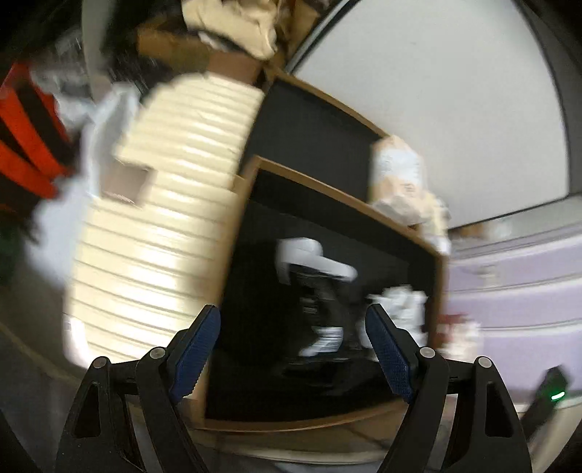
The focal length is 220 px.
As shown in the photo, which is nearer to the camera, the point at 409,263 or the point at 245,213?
the point at 245,213

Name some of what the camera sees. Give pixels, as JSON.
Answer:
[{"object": "wrapper", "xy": [320, 302]}, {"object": "orange bag", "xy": [26, 138]}]

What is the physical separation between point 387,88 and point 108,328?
49.6cm

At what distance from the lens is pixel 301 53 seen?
0.840ft

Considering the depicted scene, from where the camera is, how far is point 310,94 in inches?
12.50

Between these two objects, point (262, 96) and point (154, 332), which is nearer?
point (154, 332)

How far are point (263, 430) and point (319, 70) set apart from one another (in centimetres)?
46.5

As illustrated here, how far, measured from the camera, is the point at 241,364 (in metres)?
0.207

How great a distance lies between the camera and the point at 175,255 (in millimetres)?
199

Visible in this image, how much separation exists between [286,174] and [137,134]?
19.4 centimetres

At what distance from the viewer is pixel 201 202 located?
219 millimetres

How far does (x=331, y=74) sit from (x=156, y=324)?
1.374 feet

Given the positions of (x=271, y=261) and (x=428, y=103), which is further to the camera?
(x=428, y=103)

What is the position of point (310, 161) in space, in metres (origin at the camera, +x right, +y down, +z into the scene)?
(0.024, -0.115, 0.295)

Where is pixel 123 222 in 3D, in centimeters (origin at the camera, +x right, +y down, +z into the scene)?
(-17.2, -2.3, 17.8)

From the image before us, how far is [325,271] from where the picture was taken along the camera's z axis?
267mm

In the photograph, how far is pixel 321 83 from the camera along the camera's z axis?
304 millimetres

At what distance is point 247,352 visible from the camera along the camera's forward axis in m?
0.212
